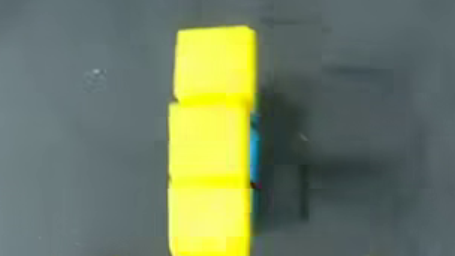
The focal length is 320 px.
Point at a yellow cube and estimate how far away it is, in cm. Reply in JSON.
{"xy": [216, 59], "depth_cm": 11.9}
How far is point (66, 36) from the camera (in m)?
0.224
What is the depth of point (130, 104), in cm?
21.5
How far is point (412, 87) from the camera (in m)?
0.203
